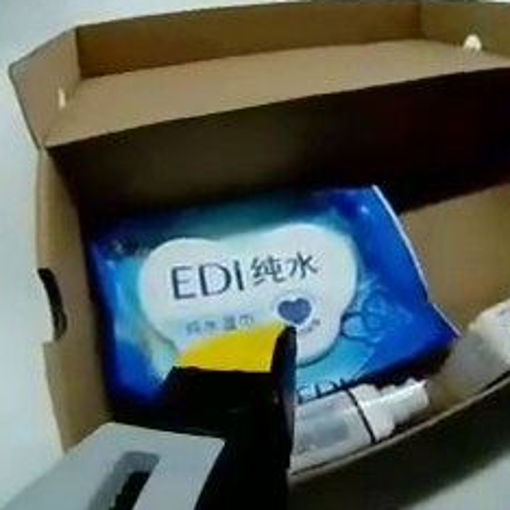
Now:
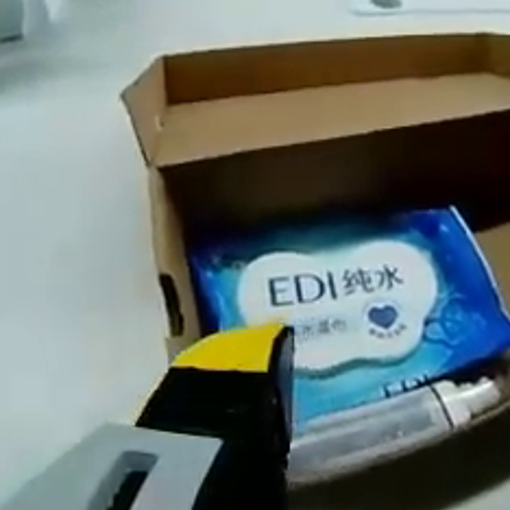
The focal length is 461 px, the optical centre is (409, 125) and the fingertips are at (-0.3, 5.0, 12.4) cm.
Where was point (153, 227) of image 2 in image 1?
[38, 215]
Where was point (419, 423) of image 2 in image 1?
[333, 435]
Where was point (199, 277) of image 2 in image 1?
[97, 268]
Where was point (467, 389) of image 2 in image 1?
[390, 392]
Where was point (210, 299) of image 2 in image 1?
[107, 292]
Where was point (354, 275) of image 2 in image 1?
[263, 264]
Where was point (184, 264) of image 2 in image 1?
[78, 254]
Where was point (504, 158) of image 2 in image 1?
[434, 131]
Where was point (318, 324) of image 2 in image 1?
[223, 320]
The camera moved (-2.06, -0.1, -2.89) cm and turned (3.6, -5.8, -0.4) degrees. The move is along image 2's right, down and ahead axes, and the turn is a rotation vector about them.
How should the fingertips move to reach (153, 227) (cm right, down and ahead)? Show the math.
Same point in image 1: (38, 215)
Lens distortion: too large to triangulate
Estimated depth ≈ 17.5 cm
Right of the camera ≈ -11.2 cm
Down from the camera ≈ 4.4 cm
Offset = (right, down, depth) - fingertips = (-11.2, 4.4, 17.5) - (-0.3, 5.0, 12.4) = (-10.9, -0.6, 5.1) cm
Would the fingertips close on that exact spot? no
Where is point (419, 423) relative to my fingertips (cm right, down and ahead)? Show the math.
Same point in image 1: (333, 435)
Lens distortion: large, but it has little effect on this depth
With the camera's turn undone = (333, 435) rotated by (-3.6, 5.8, 0.4) degrees = (376, 474)
Shift in y = 474 - 423 = 51 px
Pixels from centre = 474 - 125 = 349 px
Depth = (focal length * move down - pixels from centre * move ahead) / shift = (461 * (-0.1) - 349 * (-2.89)) / 51 = (-46.1 - (-1008.61)) / 51 = 962.51 / 51 = 18.9 cm
Right of the camera ≈ 0.5 cm
Down from the camera ≈ 14.4 cm
Offset = (right, down, depth) - fingertips = (0.5, 14.4, 18.9) - (-0.3, 5.0, 12.4) = (0.8, 9.4, 6.5) cm
Would the fingertips close on that exact spot? no
